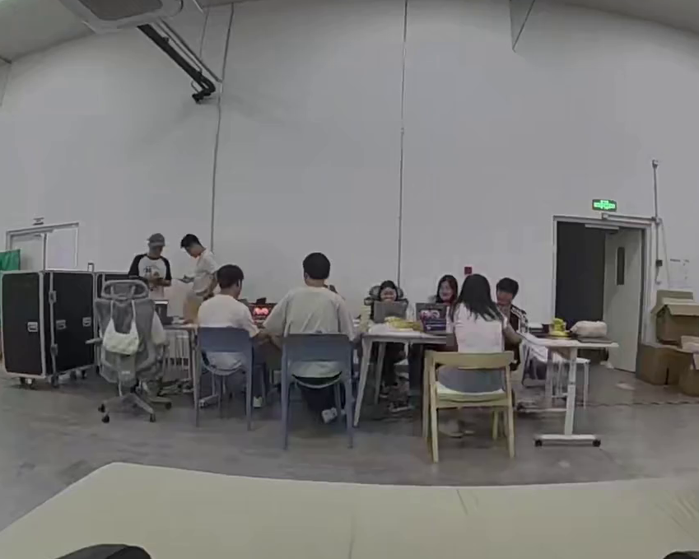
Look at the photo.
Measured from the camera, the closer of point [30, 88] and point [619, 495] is point [619, 495].
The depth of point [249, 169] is 6.4 m.
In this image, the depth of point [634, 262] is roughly 6.0 m.
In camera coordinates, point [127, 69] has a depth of 6.6 m.
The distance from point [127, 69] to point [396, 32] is 4.2 m.
